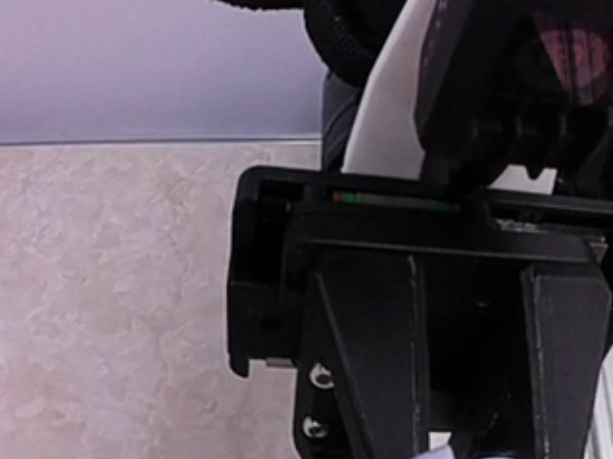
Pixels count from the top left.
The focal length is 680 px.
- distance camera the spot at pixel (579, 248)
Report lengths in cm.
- 14.1 cm
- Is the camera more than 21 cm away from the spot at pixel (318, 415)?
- Nope
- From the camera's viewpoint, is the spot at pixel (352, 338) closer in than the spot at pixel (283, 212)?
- Yep
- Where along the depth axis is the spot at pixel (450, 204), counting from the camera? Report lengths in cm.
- 14.9 cm
